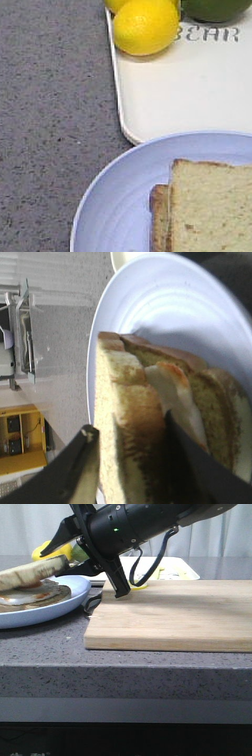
1. How far off is the top slice near (223, 245) from whoever took this picture, in centimeters?
36.7
2. The surface at (123, 198) closer than 20 cm to the lens? Answer yes or no.
no
3. Give the depth of the plate near (112, 235) relative to the camera. Give it in centimeters.
38.8
4. is the surface at (224, 69) more distant from the lens than the surface at (53, 128)
Answer yes or no.
yes
5. Is the surface at (20, 82) more in the foreground than the surface at (0, 5)? Answer yes or no.
yes
6. If I drew a straight line from the top slice near (223, 245) to the plate near (112, 235), how long would it be, in centimeters?
7.1
7. is the surface at (42, 47) closer than 80 cm to the camera
Answer yes or no.
yes
8. Where along the depth axis is the surface at (173, 235), counting from the camera, in centimeters?
37.3
